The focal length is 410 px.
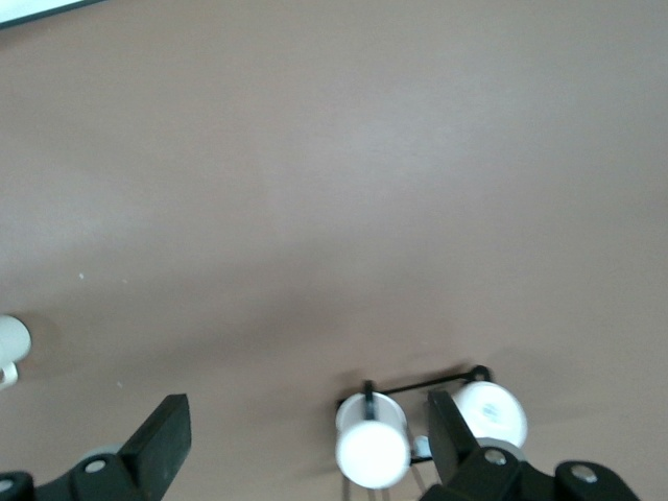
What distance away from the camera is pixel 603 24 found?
1.804 feet

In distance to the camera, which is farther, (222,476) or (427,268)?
(222,476)

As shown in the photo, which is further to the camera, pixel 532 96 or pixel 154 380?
pixel 154 380

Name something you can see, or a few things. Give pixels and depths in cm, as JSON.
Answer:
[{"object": "rack", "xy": [446, 379], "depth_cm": 64.4}]

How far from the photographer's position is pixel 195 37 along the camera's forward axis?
0.568m

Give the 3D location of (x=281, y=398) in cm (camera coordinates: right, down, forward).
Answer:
(-9.0, 23.9, 65.9)

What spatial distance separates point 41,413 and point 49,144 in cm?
44.8

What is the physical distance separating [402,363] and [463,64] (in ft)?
1.494

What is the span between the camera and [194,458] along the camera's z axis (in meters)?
0.682

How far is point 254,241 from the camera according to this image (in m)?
0.617

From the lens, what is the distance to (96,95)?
586 mm

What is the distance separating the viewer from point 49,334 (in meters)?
0.652

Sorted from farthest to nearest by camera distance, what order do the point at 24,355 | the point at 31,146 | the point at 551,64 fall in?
1. the point at 24,355
2. the point at 31,146
3. the point at 551,64

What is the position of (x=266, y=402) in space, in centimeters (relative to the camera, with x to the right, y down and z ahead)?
(-11.5, 24.7, 66.1)

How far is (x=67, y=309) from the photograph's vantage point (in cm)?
64.4

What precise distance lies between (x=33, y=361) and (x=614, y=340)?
93.7 cm

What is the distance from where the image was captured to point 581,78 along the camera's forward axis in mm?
563

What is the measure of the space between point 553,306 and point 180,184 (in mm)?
600
